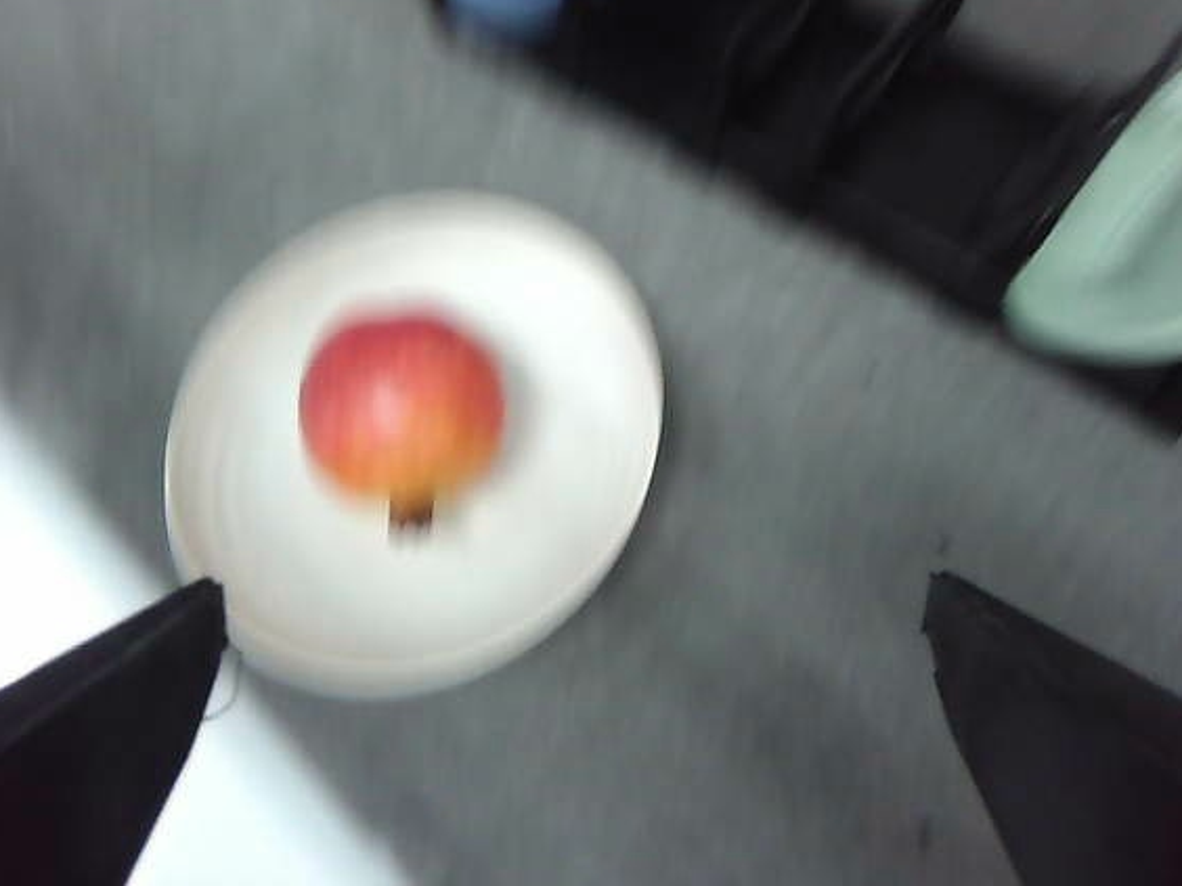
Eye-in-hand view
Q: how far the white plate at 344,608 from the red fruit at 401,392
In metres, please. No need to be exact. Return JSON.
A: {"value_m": 0.10}
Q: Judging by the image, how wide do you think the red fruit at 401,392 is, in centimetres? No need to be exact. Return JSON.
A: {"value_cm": 8}
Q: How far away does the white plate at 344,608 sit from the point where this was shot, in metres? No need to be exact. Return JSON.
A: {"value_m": 0.37}
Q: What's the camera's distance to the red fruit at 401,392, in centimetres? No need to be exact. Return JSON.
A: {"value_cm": 33}
